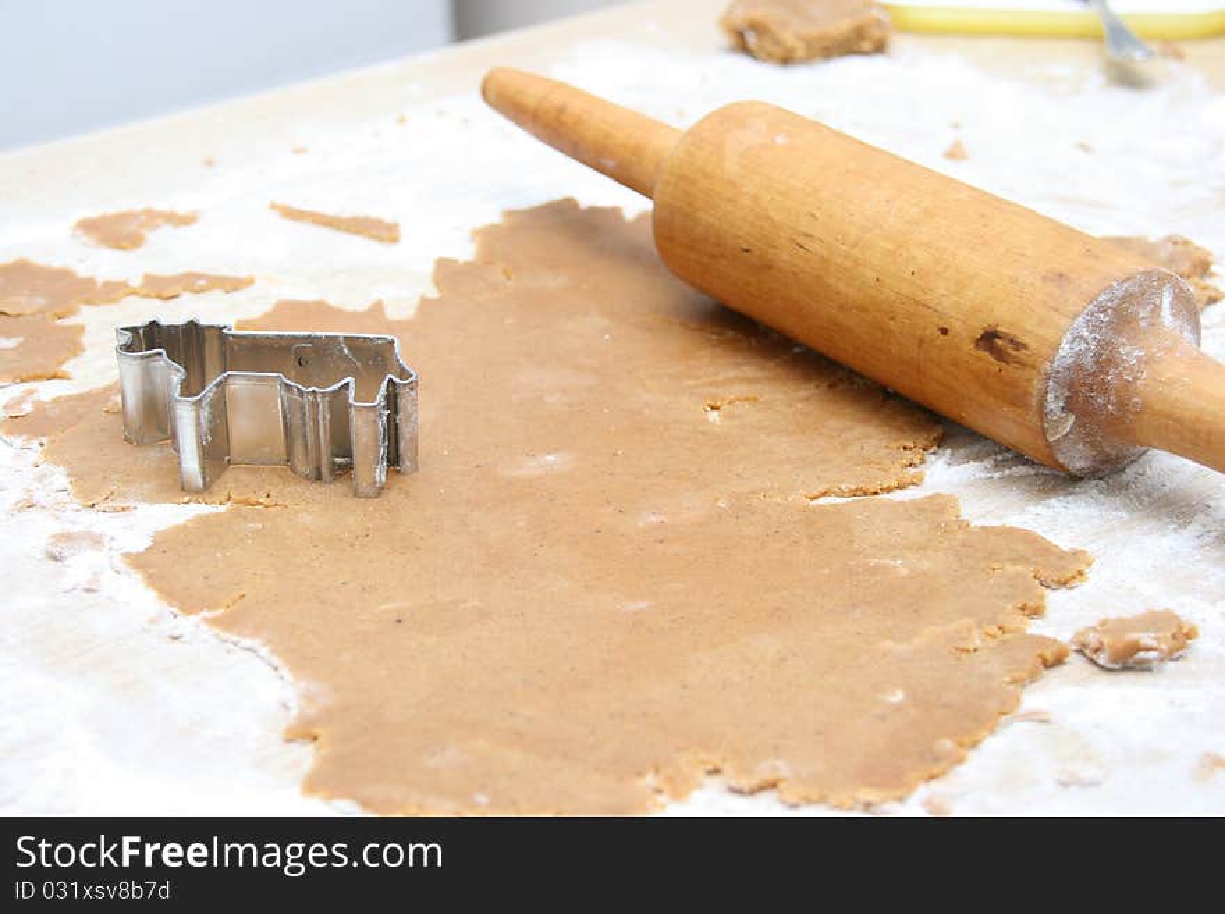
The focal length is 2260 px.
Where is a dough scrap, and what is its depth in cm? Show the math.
Position in the image: (344, 223)
Opposite edges: (269, 205), (398, 234)
Size in pixels = √((398 − 269)² + (234 − 205)²) = 132 px
True size ≈ 3.9 cm
Depth = focal length × true size / size in pixels = 2260 × 3.9 / 132 = 66.8 cm
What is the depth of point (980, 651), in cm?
48.3
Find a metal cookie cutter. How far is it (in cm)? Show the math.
Position in the image: (269, 401)
Opposite edges: (121, 381), (416, 420)
Size in pixels = √((416 − 121)² + (420 − 381)²) = 298 px
True size ≈ 7.1 cm
Depth = focal length × true size / size in pixels = 2260 × 7.1 / 298 = 53.8 cm
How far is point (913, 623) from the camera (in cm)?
49.0
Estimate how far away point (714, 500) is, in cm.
53.2
